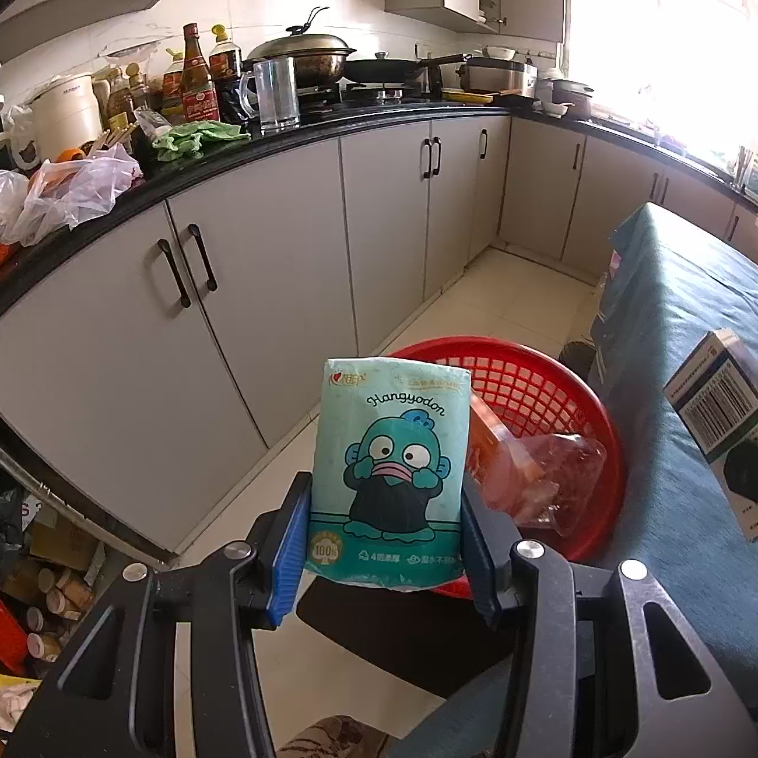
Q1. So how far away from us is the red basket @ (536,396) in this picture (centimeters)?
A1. Approximately 29.2 centimeters.

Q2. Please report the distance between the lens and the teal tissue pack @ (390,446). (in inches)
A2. The camera is 4.2 inches from the teal tissue pack @ (390,446).

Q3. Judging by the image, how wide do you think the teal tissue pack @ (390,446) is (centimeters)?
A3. Best guess: 4.5 centimeters.

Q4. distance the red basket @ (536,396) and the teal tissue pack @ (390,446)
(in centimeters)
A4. Roughly 22.6 centimeters in a straight line.

